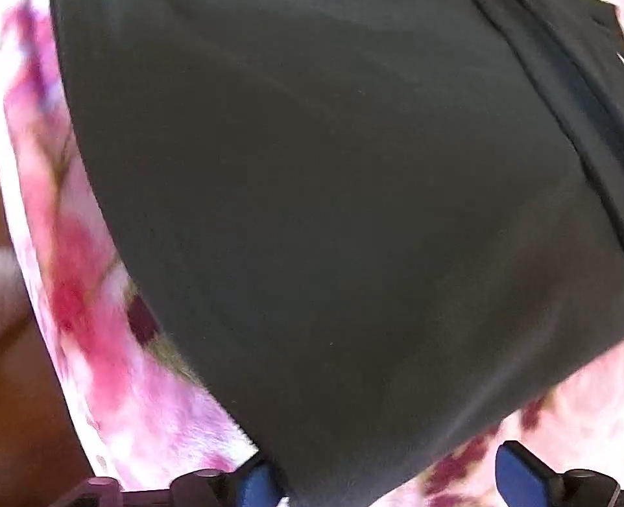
Estimate the camera's range to pixel (39, 155). I need it in millimetres. No need to be exact.
195 millimetres

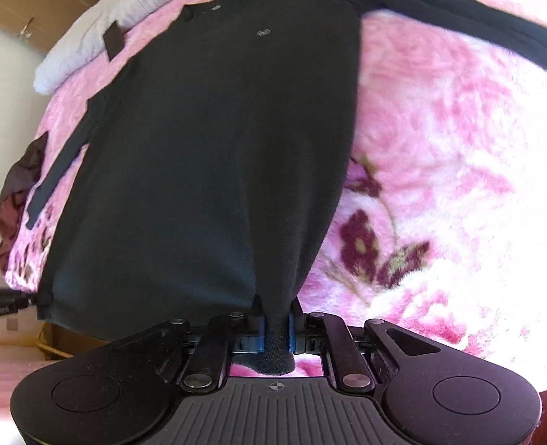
Estimate the camera's range to pixel (241, 63). I need it in millimetres. No need to be exact.
285 millimetres

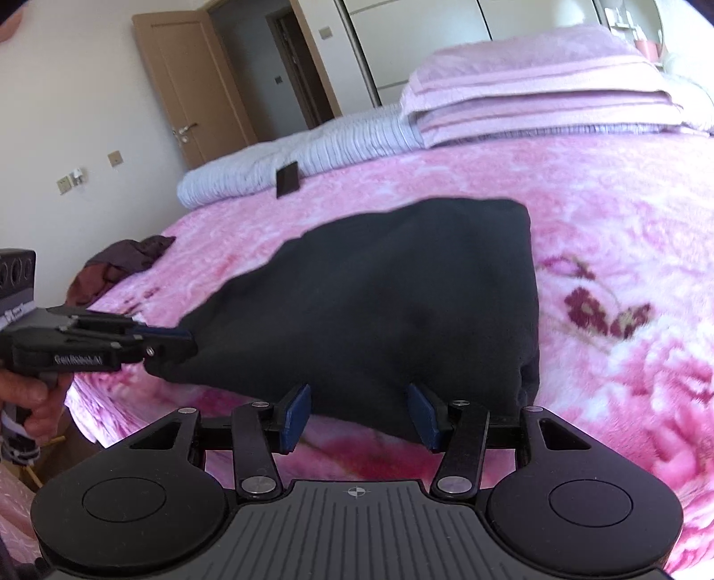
Estimate the camera's range to pixel (114, 338). I need it in millimetres. No need to be exact.
201 millimetres

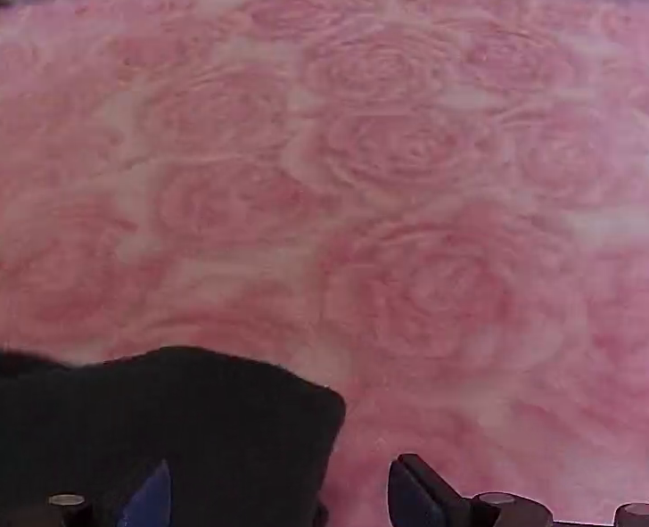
Estimate the camera's range to pixel (367, 173). I need it in millimetres. No need to be exact.
367 millimetres

